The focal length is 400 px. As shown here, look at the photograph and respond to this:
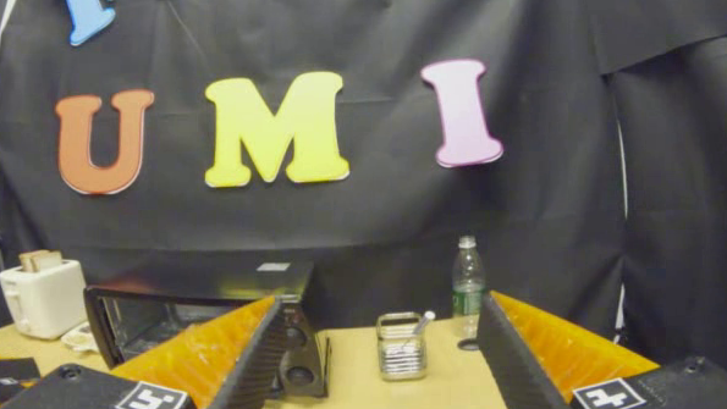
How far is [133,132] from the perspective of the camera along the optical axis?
882 millimetres

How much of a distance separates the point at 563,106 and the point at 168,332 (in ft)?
3.700

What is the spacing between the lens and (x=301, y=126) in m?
0.929

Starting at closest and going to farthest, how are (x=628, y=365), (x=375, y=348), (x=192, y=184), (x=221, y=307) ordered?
(x=628, y=365)
(x=221, y=307)
(x=375, y=348)
(x=192, y=184)

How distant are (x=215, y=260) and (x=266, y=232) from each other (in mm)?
211

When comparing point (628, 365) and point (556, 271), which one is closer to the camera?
point (628, 365)

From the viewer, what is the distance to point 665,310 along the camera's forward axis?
76.8 cm

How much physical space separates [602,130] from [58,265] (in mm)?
1483

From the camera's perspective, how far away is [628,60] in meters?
0.804

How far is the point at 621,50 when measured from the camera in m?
0.822

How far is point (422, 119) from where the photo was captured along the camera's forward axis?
0.932 m

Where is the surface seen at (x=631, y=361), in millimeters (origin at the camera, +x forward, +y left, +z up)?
(85, -75, -55)

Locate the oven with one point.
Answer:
(179, 311)

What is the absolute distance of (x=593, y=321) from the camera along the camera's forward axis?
963 mm

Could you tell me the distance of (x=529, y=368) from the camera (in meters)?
0.095

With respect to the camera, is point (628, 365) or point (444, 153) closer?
point (628, 365)

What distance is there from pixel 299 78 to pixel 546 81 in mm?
669

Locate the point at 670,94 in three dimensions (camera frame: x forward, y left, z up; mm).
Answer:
(692, -740, 267)
